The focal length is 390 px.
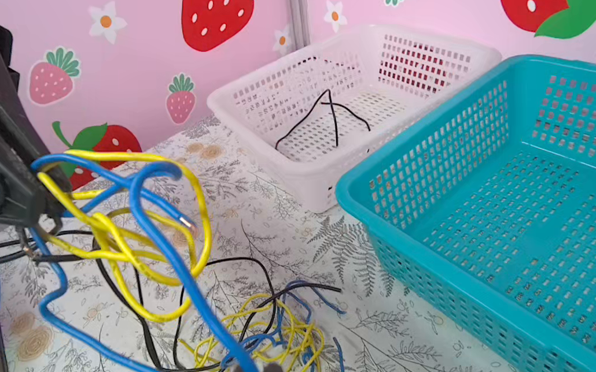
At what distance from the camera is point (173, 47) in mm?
714

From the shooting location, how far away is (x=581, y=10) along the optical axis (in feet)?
1.706

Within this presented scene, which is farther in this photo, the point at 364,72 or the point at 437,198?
the point at 364,72

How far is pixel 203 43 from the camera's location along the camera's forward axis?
2.472 ft

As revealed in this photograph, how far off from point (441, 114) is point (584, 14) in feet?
0.817

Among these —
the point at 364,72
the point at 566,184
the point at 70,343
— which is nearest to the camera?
the point at 70,343

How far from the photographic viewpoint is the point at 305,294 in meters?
0.422

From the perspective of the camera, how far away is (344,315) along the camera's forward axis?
400 mm

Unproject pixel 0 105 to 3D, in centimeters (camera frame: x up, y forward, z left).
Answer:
(3.0, 14.1, 11.7)

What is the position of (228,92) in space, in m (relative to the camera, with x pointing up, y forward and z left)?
(0.136, 0.585, 0.108)

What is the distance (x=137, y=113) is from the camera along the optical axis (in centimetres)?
71.5

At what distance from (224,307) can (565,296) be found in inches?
12.89

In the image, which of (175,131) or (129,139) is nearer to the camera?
(129,139)

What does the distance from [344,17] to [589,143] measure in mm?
481

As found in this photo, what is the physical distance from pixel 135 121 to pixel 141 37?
0.147 metres

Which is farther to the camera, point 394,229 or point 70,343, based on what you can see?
point 70,343

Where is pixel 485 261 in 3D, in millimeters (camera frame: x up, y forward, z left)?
(-71, 421, -189)

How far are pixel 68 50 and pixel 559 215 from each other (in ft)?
2.342

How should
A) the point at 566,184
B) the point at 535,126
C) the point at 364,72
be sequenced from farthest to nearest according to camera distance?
the point at 364,72, the point at 535,126, the point at 566,184

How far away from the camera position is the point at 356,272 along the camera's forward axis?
0.436 metres

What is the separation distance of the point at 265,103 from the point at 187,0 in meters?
0.262

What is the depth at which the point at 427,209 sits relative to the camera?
47.1 cm

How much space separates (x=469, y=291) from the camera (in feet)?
0.928
